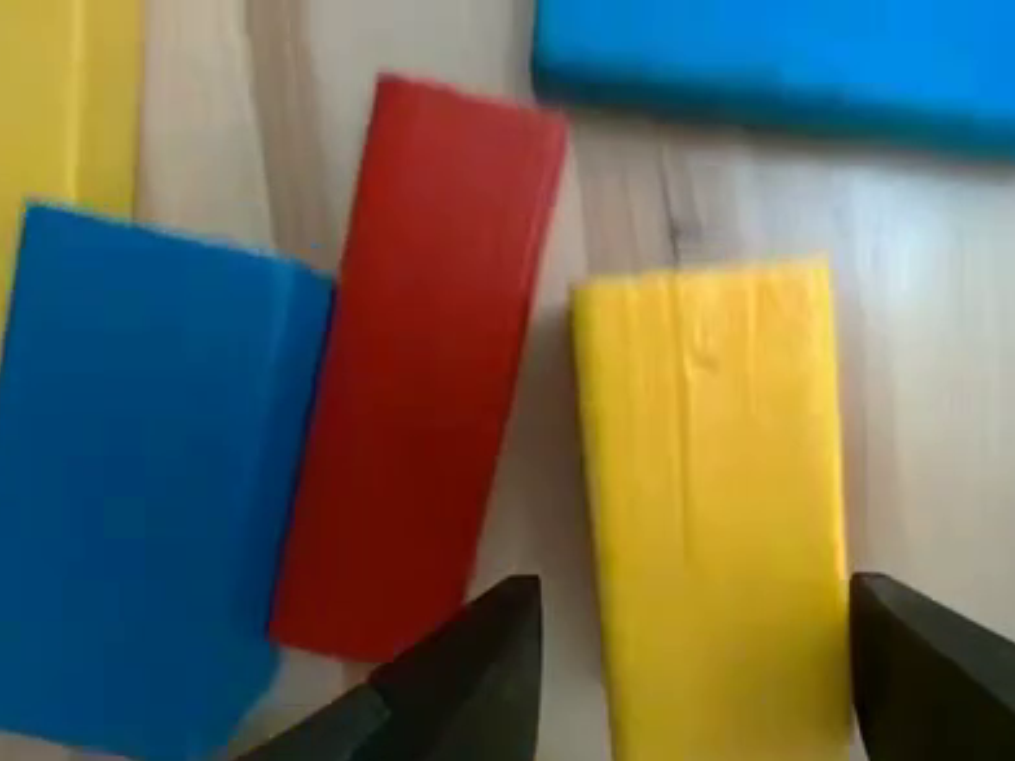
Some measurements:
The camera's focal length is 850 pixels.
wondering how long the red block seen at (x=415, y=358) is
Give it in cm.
7.3 centimeters
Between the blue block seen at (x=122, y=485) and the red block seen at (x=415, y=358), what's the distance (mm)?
36 millimeters
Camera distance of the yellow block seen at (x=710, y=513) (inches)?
3.8 inches
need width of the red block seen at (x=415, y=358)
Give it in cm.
2.4 centimeters
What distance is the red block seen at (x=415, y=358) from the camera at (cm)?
10.6 centimeters
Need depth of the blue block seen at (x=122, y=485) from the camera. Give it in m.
0.093 meters
